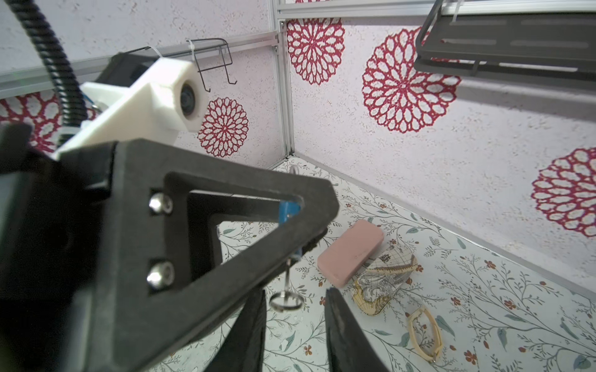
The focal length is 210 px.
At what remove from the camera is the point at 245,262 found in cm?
6.7

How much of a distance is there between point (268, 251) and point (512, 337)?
19.85 inches

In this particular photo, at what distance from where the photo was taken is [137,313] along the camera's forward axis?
0.175ft

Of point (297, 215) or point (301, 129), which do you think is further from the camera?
point (301, 129)

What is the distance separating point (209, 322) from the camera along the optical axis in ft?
0.208

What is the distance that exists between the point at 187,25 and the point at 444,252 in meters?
0.750

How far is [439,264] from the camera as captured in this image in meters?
0.442

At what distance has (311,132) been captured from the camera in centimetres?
75.0

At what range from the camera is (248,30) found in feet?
1.896

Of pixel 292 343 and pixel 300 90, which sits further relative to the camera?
pixel 300 90

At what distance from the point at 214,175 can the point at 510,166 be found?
1.872 feet

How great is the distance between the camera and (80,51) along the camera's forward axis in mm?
372

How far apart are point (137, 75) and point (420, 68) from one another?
411 millimetres

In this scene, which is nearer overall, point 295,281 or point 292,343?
point 292,343

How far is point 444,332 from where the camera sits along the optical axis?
351 millimetres

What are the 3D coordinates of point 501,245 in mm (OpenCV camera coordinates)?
(474, 138, 479)

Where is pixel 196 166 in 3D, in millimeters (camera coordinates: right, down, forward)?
(-36, -5, 77)

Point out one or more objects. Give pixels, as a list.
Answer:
- key ring [273, 301]
